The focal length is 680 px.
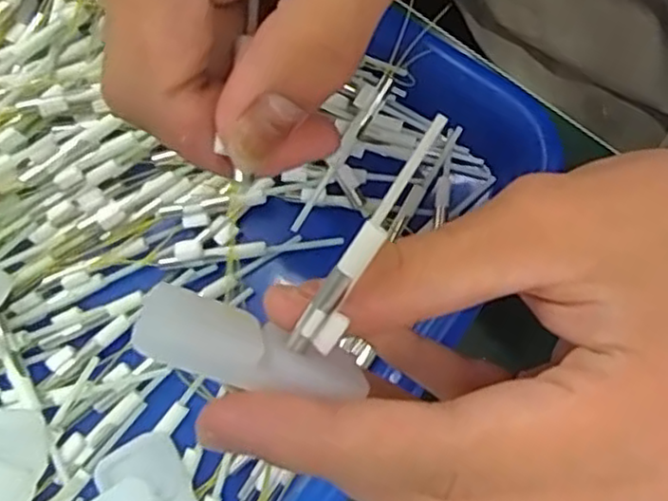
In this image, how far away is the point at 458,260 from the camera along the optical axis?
5.70 inches

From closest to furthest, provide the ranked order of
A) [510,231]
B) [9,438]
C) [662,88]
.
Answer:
[510,231] < [9,438] < [662,88]

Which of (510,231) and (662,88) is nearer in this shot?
(510,231)

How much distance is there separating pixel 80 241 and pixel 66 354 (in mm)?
38

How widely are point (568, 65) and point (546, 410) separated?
11.36 inches

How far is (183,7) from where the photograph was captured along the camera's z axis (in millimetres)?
143

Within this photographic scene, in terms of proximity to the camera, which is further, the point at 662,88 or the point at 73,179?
the point at 662,88

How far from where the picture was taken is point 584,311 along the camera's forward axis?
14.0 centimetres

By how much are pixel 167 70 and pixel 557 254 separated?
9.0cm

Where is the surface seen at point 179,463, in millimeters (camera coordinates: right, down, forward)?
(-46, 67, 226)

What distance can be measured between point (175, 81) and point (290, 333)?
5.7 cm

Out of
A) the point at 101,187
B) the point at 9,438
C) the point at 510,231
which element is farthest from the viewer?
the point at 101,187

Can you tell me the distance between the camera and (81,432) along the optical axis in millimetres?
233

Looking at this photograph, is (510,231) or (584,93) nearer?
(510,231)

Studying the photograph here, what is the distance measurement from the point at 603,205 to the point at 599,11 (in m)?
0.243

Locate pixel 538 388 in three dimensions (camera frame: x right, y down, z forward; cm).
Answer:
(4.0, 2.7, 12.8)

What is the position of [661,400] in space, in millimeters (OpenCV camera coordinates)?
(63, 29, 123)

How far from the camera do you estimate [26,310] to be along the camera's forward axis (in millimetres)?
245

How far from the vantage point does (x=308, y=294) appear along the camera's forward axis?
5.92 inches

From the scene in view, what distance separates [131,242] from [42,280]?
0.031 metres

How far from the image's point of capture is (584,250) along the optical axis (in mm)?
142

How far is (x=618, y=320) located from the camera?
133mm

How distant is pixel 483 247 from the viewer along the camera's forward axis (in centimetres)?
14.4
